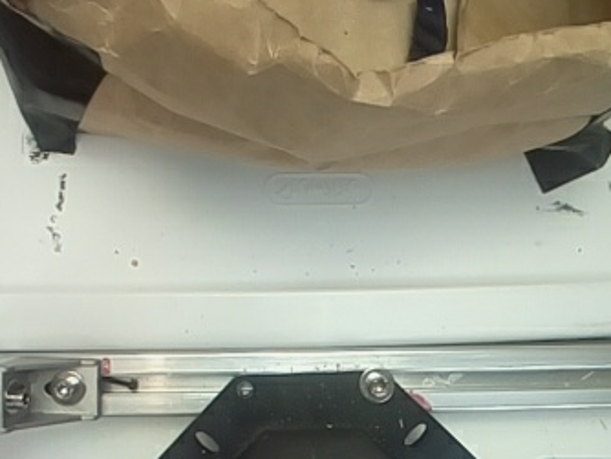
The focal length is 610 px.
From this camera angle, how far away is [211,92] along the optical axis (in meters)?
0.18

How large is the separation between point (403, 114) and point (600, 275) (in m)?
0.19

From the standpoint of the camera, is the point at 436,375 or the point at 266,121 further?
the point at 436,375

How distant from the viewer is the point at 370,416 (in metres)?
0.27

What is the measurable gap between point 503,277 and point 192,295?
151 mm

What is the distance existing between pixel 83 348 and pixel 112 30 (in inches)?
6.62

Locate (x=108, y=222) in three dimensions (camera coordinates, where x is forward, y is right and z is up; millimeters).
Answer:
(285, -93, 4)

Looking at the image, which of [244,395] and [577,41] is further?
[244,395]

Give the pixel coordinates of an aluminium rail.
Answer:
[317,361]

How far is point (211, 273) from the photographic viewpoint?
28.7 cm

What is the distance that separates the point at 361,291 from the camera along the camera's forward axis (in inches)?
11.50

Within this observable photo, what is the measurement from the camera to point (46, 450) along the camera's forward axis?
0.30m

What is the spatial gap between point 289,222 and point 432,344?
92 mm

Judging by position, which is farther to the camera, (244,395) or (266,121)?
(244,395)

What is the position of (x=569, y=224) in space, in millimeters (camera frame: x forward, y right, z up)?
(305, 130, 3)

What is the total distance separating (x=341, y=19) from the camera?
298 mm

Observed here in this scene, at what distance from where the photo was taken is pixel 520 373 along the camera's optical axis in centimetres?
29.5

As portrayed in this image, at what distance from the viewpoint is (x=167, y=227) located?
28.7 centimetres
